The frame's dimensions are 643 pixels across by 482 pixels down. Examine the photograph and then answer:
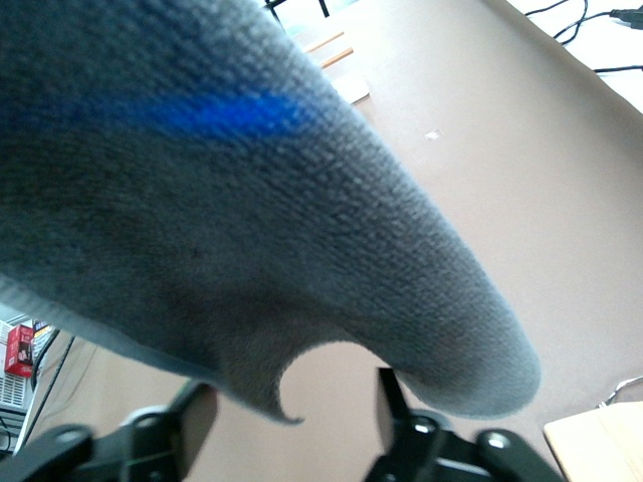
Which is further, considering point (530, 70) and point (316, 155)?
point (530, 70)

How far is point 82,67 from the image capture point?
0.236ft

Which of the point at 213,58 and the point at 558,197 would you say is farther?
the point at 558,197

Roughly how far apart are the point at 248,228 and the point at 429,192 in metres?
0.59

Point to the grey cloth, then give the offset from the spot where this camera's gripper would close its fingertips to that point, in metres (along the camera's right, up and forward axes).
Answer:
(251, 201), offset (-0.006, 0.069, -0.072)

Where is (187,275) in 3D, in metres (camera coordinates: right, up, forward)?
(-0.041, -0.010, 0.117)

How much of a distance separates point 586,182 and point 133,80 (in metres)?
0.64

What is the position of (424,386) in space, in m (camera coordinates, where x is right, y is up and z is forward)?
(0.035, -0.050, 0.136)

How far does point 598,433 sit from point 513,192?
1.105ft

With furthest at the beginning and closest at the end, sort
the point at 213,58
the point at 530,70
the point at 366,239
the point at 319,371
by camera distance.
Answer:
the point at 530,70
the point at 319,371
the point at 366,239
the point at 213,58

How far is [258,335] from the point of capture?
14.2 cm

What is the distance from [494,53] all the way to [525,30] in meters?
0.08

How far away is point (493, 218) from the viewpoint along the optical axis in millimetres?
578

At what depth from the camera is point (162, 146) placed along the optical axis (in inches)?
3.30

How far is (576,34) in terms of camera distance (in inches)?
28.41

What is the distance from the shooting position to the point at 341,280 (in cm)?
10.5

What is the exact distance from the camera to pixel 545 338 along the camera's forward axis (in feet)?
1.52

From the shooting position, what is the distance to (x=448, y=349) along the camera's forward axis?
11.8 cm
